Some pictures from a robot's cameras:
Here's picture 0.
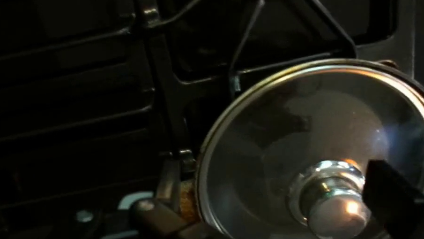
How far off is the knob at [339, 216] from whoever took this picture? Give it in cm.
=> 23.9 centimeters.
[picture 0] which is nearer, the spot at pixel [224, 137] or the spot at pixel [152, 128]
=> The spot at pixel [224, 137].
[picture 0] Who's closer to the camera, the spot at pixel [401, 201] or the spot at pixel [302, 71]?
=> The spot at pixel [401, 201].
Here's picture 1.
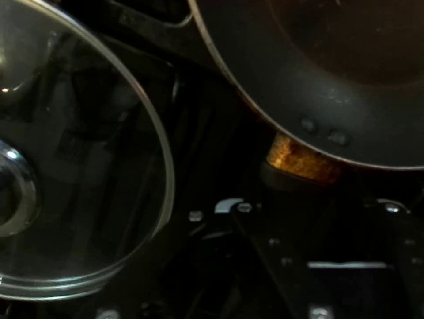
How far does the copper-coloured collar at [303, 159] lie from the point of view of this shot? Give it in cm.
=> 14.0 centimeters.
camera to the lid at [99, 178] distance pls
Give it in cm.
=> 20.2 centimeters.
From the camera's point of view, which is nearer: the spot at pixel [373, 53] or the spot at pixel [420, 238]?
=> The spot at pixel [420, 238].
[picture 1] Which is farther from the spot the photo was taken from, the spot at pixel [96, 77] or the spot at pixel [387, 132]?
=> The spot at pixel [96, 77].
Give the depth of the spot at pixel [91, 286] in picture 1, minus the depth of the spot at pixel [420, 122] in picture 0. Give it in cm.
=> -3.4 centimeters.
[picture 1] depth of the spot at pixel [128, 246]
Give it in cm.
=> 22.2 centimeters.
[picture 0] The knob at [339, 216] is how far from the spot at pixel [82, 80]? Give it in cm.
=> 23.9 centimeters.
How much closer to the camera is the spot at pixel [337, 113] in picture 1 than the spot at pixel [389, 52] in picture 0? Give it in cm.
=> 17.7 centimeters.
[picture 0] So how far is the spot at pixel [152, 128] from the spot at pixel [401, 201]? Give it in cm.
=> 22.8 centimeters.
